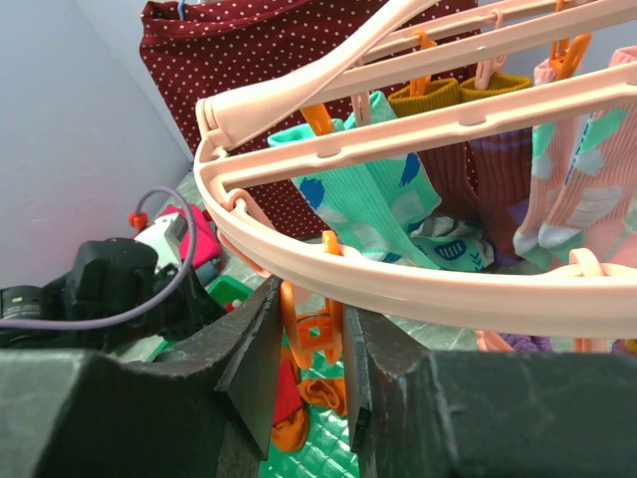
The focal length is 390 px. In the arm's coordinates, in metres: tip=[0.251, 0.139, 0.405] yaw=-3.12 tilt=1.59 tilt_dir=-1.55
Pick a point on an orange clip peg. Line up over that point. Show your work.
Orange clip peg: at (325, 319)
Spot straight below the gripper: (312, 285)
Gap right in the image: about 0.006 m
Gap up in the image: about -0.014 m
Image right, in the arm's axes = (cos(yaw), sin(yaw)) = (cos(-3.12), sin(-3.12)) = (-1.000, -0.022)
Image up, in the arm's axes = (-sin(yaw), cos(yaw)) = (0.022, -1.000)
Move = gap right * image right + gap up * image up = 0.006 * (-1.000, -0.022) + (-0.014) * (0.022, -1.000) = (-0.006, 0.014) m
Goal = tip + move = (0.251, 0.139) + (-0.006, 0.014) = (0.245, 0.153) m
Length of the move = sqrt((-0.006)^2 + 0.014^2) = 0.015 m
Lined up already (within 0.02 m)? 0.015 < 0.02, so yes
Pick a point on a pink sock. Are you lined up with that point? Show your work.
Pink sock: at (553, 138)
Spot straight below the gripper: (312, 285)
Gap right in the image: about 0.178 m
Gap up in the image: about 0.233 m
Image right, in the arm's axes = (cos(yaw), sin(yaw)) = (cos(-3.12), sin(-3.12)) = (-1.000, -0.022)
Image up, in the arm's axes = (-sin(yaw), cos(yaw)) = (0.022, -1.000)
Move = gap right * image right + gap up * image up = 0.178 * (-1.000, -0.022) + 0.233 * (0.022, -1.000) = (-0.173, -0.237) m
Goal = tip + move = (0.251, 0.139) + (-0.173, -0.237) = (0.078, -0.098) m
Length of the move = sqrt((-0.173)^2 + (-0.237)^2) = 0.293 m
Lined up (within 0.02 m)? 0.293 >= 0.02, so no
